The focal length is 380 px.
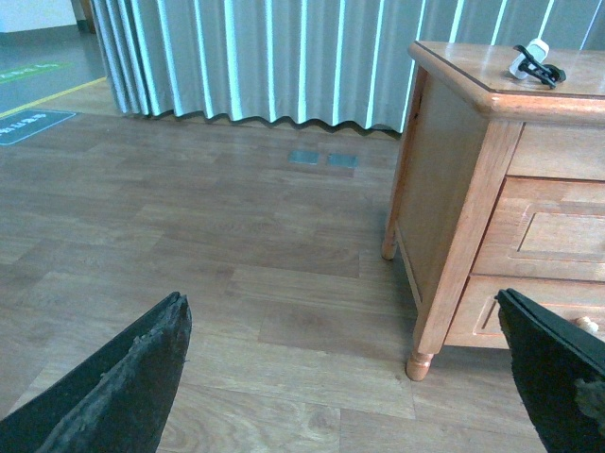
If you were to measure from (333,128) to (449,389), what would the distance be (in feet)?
4.972

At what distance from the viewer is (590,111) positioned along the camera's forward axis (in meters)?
0.375

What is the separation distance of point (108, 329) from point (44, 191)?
743 millimetres

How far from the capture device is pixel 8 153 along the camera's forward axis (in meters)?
1.490

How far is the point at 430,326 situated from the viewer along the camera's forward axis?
1.927ft

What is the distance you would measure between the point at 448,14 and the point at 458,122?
1.433 meters

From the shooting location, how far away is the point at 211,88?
6.101ft

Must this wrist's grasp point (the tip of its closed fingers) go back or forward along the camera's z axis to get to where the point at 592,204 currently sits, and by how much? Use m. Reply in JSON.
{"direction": "forward", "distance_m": 0.352}

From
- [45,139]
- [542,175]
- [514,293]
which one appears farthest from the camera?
[45,139]

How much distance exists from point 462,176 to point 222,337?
0.540 meters

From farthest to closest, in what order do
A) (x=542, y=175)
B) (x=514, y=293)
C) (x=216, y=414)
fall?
(x=216, y=414)
(x=542, y=175)
(x=514, y=293)

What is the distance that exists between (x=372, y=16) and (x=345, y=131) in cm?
51.8

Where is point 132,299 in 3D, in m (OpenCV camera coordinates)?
(-0.378, 0.151, 0.836)

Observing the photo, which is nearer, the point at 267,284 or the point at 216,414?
the point at 216,414

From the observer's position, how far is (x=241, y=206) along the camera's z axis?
1.209 m

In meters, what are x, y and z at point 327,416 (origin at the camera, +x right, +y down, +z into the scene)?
(0.042, 0.306, 0.620)

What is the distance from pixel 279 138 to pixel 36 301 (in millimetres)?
1209

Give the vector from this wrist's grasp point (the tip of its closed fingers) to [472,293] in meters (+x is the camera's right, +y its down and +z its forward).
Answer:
(0.234, 0.070, 0.439)

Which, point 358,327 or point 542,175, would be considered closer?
point 542,175

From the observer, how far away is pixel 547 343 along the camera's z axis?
0.080 metres

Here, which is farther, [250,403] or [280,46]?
[280,46]

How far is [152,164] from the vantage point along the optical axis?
4.778 feet

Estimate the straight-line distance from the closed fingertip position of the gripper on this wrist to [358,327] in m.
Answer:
0.719

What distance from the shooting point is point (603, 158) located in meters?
0.418

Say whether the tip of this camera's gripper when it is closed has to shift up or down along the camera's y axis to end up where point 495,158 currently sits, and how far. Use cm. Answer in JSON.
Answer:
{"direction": "up", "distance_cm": 10.1}

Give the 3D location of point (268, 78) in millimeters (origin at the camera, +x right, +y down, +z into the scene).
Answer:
(-160, -733, 1796)

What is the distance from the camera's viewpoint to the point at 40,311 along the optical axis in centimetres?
79.2
